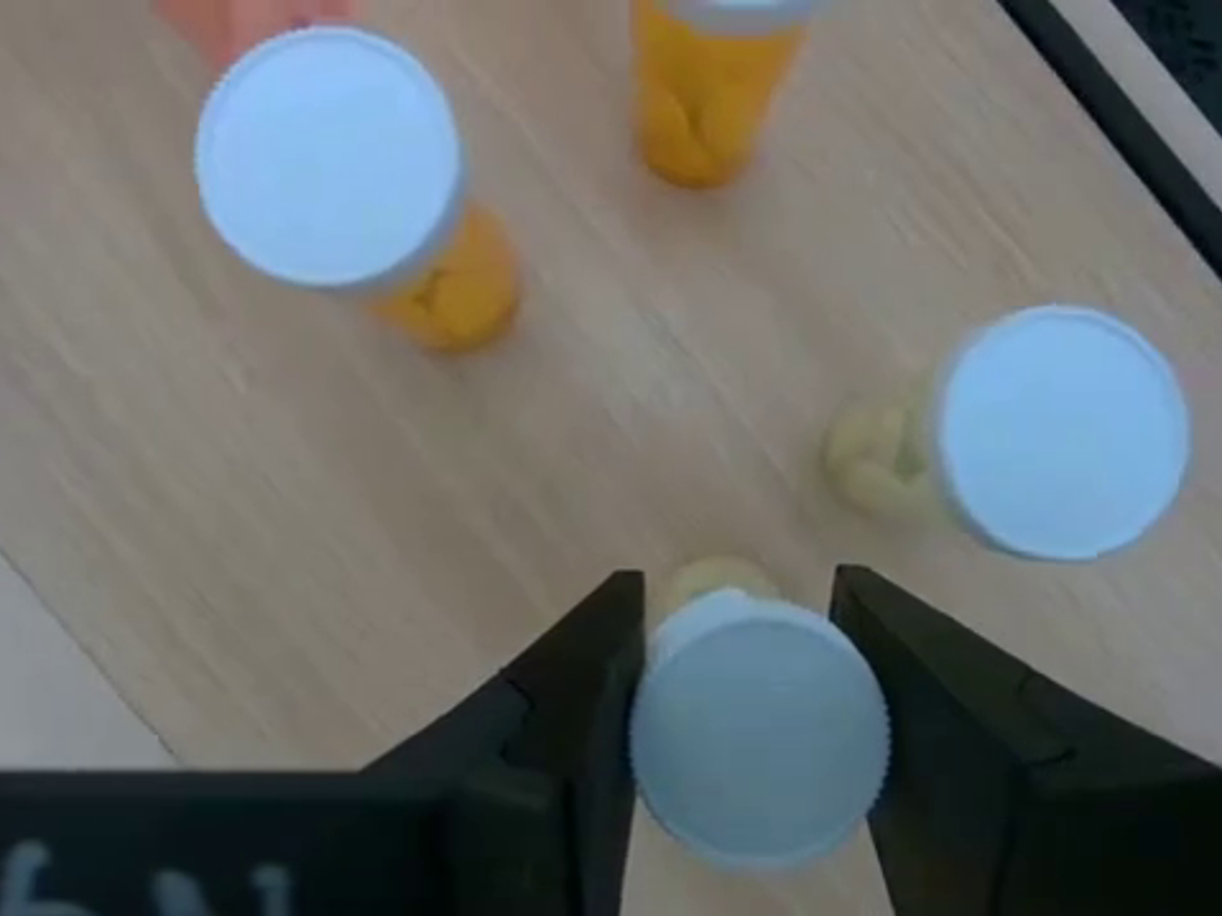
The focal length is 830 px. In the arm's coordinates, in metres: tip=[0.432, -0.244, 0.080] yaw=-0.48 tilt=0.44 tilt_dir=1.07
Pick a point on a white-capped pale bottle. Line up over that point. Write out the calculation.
White-capped pale bottle: pixel (756, 723)
Spot straight below the gripper: (740, 604)
Gap right in the image ~ -0.001 m
Gap up in the image ~ -0.009 m
Image right, in the arm's axes = (cos(yaw), sin(yaw)) = (cos(-0.48), sin(-0.48)) = (0.887, -0.462)
Image up, in the arm's axes = (-sin(yaw), cos(yaw)) = (0.462, 0.887)
Move = gap right * image right + gap up * image up = -0.001 * (0.887, -0.462) + (-0.009) * (0.462, 0.887) = (-0.005, -0.008) m
New position = tip + move = (0.432, -0.244) + (-0.005, -0.008) = (0.427, -0.252) m
Length of the move = sqrt((-0.005)**2 + (-0.008)**2) = 0.009 m
Lined up before the move (within 0.02 m)? 0.009 < 0.02, so yes
